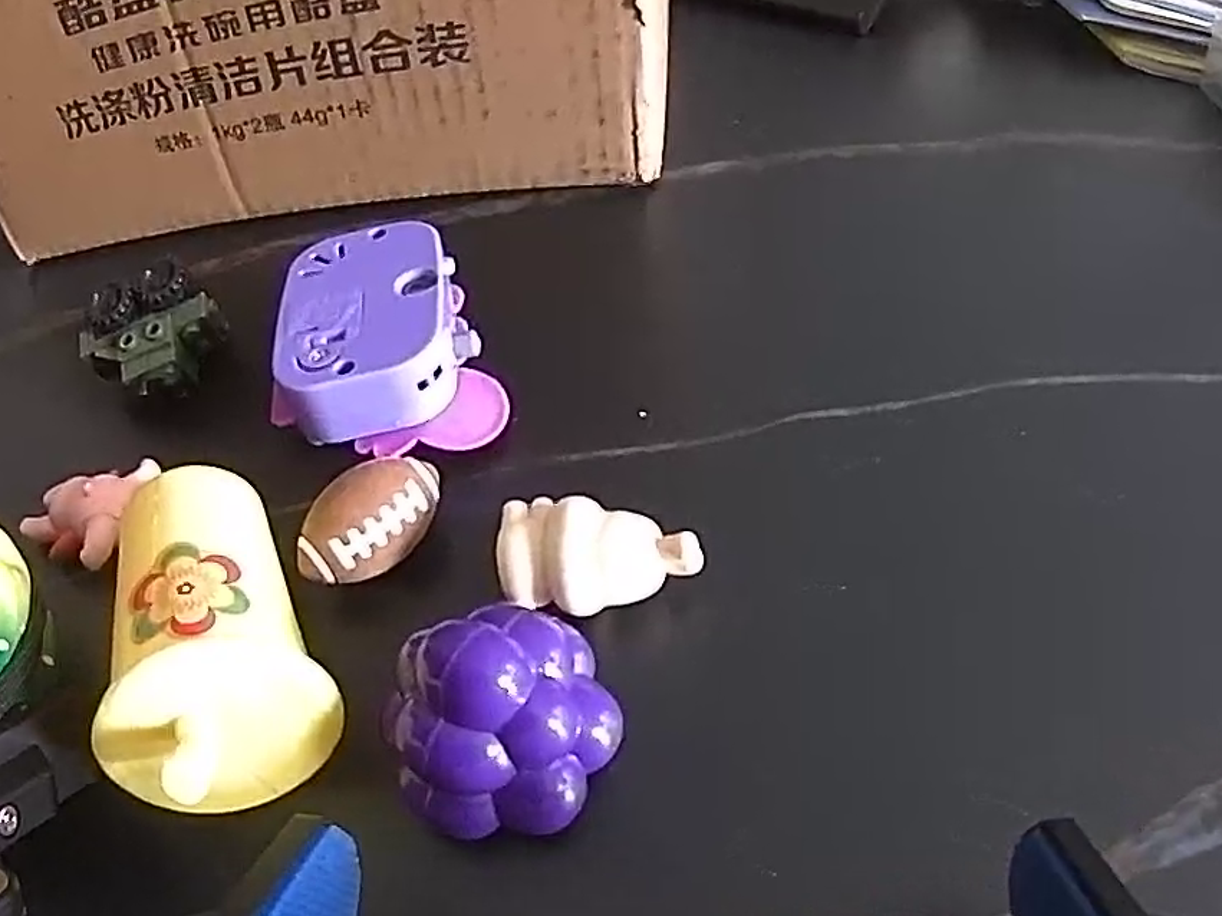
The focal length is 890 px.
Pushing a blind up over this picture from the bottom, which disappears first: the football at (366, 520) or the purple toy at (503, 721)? the purple toy
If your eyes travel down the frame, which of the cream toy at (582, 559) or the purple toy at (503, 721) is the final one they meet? the purple toy
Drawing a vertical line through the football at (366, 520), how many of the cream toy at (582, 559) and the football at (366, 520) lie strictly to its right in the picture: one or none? one
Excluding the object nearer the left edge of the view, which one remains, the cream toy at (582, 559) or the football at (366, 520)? the cream toy
